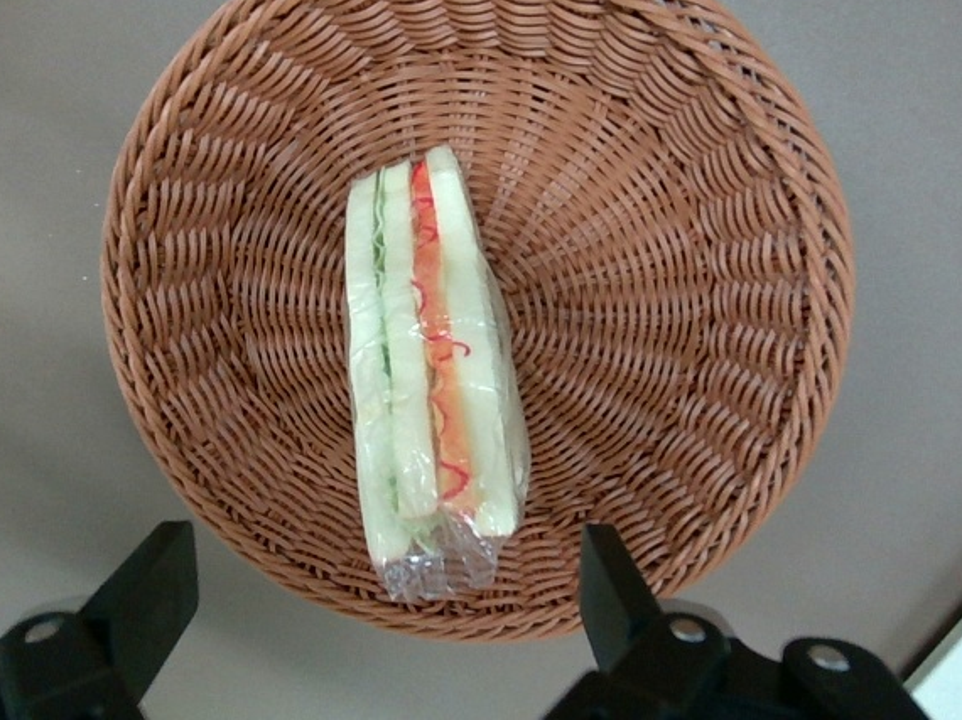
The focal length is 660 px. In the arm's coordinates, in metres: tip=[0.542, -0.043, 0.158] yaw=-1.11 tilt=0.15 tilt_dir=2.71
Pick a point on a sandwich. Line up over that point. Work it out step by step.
Sandwich: at (429, 400)
Going straight down, the gripper lands at: (416, 460)
Gap right in the image ≈ 0.002 m
Gap up in the image ≈ 0.015 m
Image right, in the arm's axes = (cos(yaw), sin(yaw)) = (cos(-1.11), sin(-1.11)) = (0.445, -0.896)
Image up, in the arm's axes = (-sin(yaw), cos(yaw)) = (0.896, 0.445)
Move = gap right × image right + gap up × image up = 0.002 × (0.445, -0.896) + 0.015 × (0.896, 0.445) = (0.014, 0.005) m
New position = tip + move = (0.542, -0.043) + (0.014, 0.005) = (0.556, -0.038) m
Distance to move = √(0.014² + 0.005²) = 0.015 m
Already lined up (within 0.02 m)? 0.015 < 0.02, so yes
